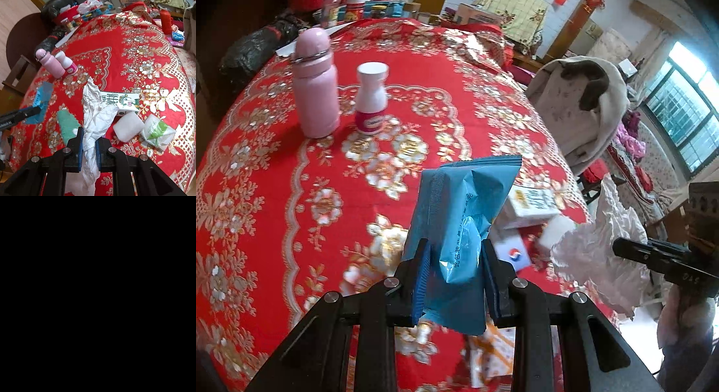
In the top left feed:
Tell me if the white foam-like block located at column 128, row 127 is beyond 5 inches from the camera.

Yes.

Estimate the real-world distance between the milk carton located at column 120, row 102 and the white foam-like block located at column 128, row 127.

2.2 inches.

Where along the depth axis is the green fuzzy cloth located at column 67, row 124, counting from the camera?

9.3 inches.

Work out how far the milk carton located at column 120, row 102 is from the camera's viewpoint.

8.6 inches.

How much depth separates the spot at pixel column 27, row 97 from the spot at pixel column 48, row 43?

13.1 inches.

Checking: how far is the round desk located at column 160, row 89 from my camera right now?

9.5 inches.

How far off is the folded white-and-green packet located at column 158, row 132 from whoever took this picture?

6.8 inches.

